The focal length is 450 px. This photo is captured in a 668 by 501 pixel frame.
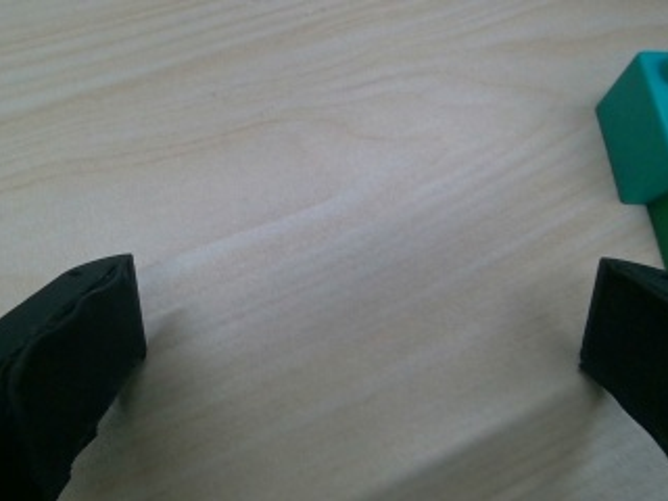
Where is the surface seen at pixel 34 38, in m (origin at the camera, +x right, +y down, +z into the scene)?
(-0.092, -0.065, 0.136)

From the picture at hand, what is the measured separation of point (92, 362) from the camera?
69 millimetres

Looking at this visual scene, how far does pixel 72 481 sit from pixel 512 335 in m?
0.093

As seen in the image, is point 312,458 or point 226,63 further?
point 226,63

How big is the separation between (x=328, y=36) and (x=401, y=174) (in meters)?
0.054

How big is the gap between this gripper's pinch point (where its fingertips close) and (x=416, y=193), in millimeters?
26

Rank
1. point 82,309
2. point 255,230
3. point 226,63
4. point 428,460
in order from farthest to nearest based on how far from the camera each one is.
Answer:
1. point 226,63
2. point 255,230
3. point 428,460
4. point 82,309

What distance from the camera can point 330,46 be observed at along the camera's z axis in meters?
0.136

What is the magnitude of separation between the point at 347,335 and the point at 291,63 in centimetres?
8.2

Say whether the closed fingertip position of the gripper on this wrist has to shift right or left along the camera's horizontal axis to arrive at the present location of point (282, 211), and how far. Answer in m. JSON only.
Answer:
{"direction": "left", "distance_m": 0.019}

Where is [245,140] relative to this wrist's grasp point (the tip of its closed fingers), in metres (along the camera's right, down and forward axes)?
(-0.030, -0.037, 0.006)

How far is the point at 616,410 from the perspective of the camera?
92 millimetres

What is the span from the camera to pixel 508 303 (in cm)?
10.2

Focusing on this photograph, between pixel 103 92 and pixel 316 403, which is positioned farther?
pixel 103 92

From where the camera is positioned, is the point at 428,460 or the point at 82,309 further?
the point at 428,460

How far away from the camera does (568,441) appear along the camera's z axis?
8.9cm

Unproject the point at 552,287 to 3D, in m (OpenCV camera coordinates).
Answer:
(0.049, 0.008, 0.104)

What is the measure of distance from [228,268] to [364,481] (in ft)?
0.174

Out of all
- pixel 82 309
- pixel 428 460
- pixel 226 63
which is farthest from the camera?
pixel 226 63

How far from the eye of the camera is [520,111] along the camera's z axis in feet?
0.414

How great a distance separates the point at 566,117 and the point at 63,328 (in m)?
0.129

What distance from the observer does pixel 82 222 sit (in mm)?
109

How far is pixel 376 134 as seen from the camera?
4.79 inches

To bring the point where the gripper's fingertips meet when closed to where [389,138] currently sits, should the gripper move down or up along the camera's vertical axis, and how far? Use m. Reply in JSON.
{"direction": "up", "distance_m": 0.037}

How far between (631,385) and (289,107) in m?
0.100

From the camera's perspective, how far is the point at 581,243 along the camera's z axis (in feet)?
0.356

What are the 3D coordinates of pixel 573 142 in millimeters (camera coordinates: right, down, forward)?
(63, -29, 122)
